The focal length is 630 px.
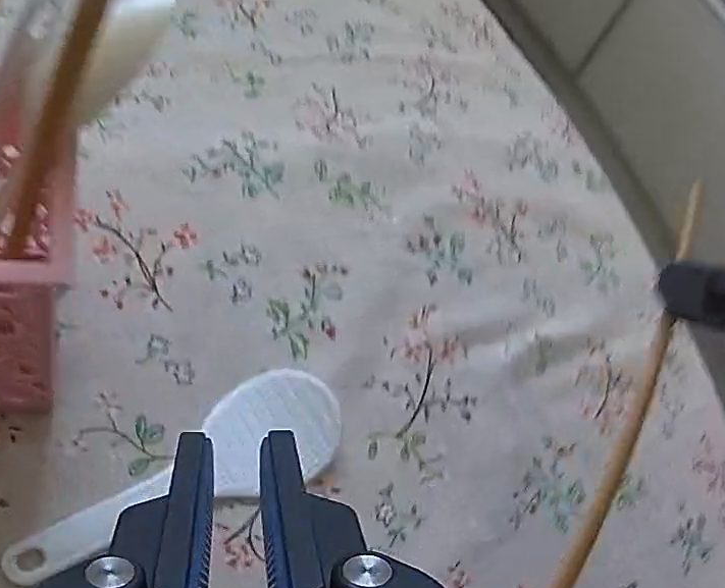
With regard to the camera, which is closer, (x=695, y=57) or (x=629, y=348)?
(x=629, y=348)

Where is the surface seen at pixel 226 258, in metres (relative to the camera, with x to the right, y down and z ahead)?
(-0.059, -0.016, 0.270)

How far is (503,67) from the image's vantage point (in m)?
0.46

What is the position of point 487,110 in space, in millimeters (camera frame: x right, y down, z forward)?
(89, -124, 415)

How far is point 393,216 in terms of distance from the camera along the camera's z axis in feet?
1.06

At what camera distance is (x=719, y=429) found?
0.35 metres

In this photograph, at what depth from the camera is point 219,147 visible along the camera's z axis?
0.30m

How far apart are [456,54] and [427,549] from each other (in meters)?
0.35

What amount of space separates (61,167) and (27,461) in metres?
0.11

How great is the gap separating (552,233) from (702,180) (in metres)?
0.62

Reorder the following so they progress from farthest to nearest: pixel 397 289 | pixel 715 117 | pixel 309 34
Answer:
1. pixel 715 117
2. pixel 309 34
3. pixel 397 289

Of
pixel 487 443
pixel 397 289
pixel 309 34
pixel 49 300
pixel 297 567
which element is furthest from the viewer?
pixel 309 34

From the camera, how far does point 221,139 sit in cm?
30.6

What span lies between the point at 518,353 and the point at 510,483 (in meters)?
0.07

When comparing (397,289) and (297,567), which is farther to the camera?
(397,289)

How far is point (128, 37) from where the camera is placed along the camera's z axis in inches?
5.42

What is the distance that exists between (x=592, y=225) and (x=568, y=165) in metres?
0.05

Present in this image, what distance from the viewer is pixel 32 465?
19.2 centimetres

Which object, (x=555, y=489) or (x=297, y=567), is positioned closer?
(x=297, y=567)

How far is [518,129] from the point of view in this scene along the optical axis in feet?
1.36

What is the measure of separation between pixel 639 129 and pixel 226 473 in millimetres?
933

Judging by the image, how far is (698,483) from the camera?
32.4cm

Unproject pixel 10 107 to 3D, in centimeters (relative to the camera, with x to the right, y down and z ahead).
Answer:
(-9.4, -5.2, 14.7)
